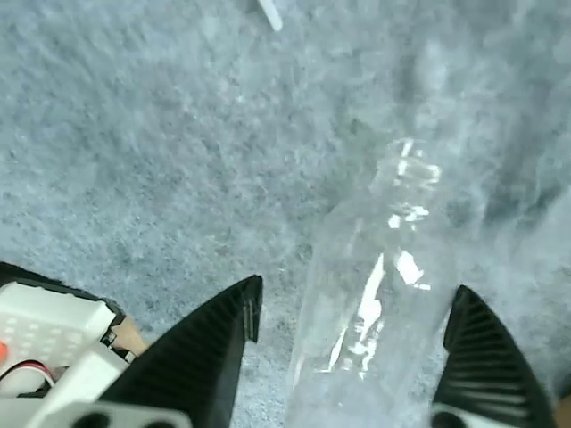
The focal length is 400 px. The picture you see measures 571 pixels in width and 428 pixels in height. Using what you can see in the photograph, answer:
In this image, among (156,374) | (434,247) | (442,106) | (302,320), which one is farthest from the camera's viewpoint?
(302,320)

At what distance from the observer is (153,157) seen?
0.136 metres

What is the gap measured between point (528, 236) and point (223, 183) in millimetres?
97

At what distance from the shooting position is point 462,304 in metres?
0.111

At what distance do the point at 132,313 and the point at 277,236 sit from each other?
0.276 ft

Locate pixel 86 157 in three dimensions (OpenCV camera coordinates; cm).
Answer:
(-7.3, -2.0, 14.2)

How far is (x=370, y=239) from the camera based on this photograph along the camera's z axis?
134 mm

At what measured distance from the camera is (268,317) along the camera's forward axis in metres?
0.166

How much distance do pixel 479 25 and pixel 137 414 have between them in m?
0.112

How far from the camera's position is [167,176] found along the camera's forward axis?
5.46 inches

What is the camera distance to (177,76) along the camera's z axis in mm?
120

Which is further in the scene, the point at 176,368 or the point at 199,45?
the point at 199,45

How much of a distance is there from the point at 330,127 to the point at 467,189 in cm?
4.4

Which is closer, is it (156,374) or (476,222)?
(156,374)

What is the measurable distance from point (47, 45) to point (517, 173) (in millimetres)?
144

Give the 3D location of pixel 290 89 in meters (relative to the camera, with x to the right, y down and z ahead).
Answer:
(-0.002, -0.036, 0.115)

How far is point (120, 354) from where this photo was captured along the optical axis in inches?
7.64

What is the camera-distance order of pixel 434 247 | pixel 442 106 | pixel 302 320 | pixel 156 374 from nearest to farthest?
pixel 156 374 → pixel 442 106 → pixel 434 247 → pixel 302 320

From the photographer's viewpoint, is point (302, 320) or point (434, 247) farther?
point (302, 320)

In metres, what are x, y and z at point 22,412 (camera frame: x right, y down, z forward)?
(-0.108, 0.079, 0.158)

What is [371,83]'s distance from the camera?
0.110 meters

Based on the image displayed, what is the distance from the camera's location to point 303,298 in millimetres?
156
